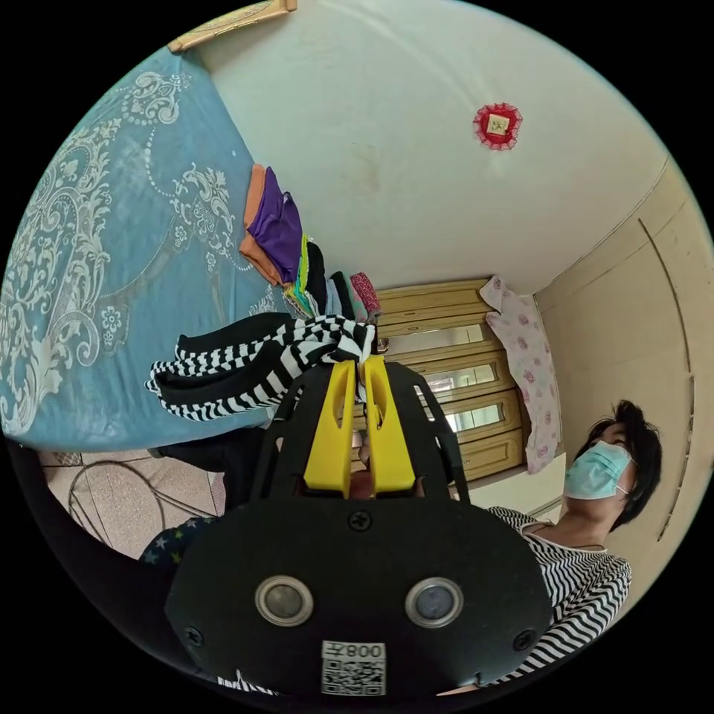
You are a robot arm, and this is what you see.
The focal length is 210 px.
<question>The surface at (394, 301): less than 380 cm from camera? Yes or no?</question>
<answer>Yes.</answer>
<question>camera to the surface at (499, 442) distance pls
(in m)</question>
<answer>Its depth is about 2.052 m.</answer>
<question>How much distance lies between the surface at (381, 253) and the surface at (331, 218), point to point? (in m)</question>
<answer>About 0.610 m.</answer>
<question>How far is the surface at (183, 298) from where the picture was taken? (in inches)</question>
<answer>I'd estimate 15.5 in.</answer>
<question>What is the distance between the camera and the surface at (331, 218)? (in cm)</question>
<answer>Looks like 123.8 cm.</answer>
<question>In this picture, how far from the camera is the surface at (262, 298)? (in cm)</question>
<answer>82.8 cm or so.</answer>
